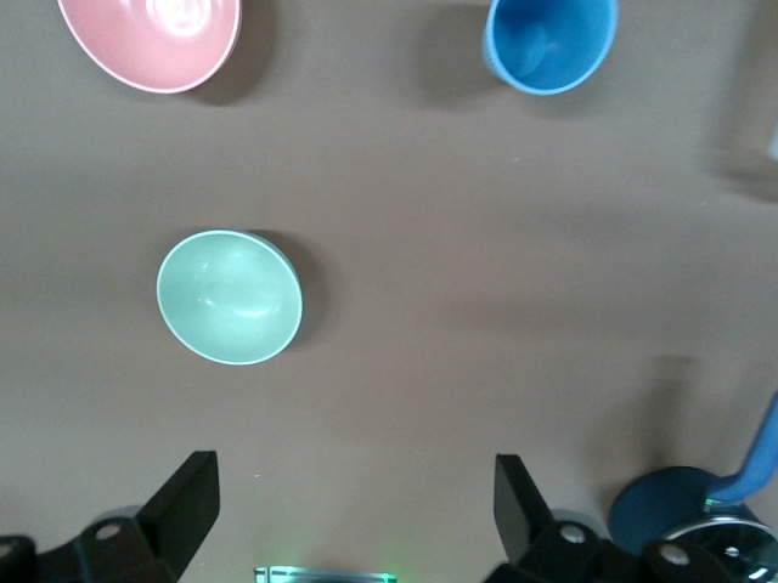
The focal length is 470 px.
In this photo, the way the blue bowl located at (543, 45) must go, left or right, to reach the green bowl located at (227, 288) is left.
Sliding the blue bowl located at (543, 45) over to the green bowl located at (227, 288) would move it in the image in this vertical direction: down.
